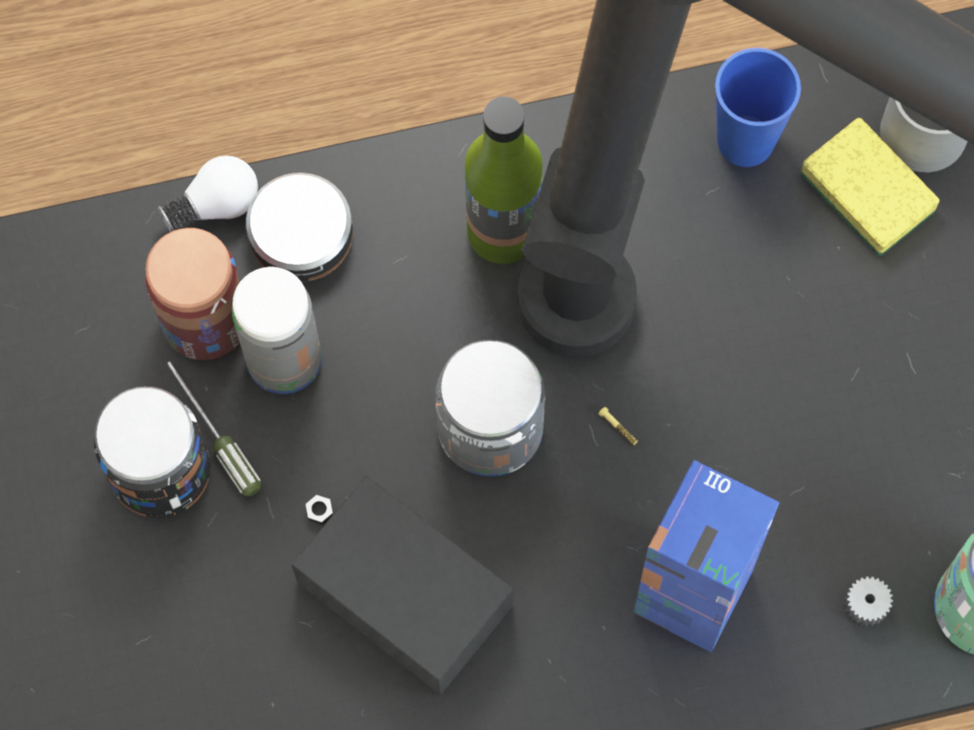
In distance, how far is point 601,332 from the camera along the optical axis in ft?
6.699

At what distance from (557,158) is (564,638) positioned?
1.248 feet

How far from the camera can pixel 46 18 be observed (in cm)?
319.0

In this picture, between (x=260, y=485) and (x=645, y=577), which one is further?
(x=260, y=485)

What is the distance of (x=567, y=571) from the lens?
2017mm

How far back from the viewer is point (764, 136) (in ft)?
6.723

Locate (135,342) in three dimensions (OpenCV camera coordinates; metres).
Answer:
(-0.285, -0.018, 2.078)

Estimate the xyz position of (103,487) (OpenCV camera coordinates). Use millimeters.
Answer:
(-305, 97, 2040)

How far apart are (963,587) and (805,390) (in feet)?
0.802

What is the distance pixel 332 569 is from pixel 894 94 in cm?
66.1

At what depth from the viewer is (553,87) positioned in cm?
315.8

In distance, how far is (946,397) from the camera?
2.060 m

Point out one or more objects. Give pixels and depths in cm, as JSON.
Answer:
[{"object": "jar", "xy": [194, 293], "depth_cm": 195.8}, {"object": "bolt", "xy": [617, 425], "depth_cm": 204.8}]

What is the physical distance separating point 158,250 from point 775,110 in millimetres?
519

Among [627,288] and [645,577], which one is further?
[627,288]

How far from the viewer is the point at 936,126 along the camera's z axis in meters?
2.130

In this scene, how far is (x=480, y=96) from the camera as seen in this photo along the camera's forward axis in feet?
10.348

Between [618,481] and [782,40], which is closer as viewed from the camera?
[618,481]
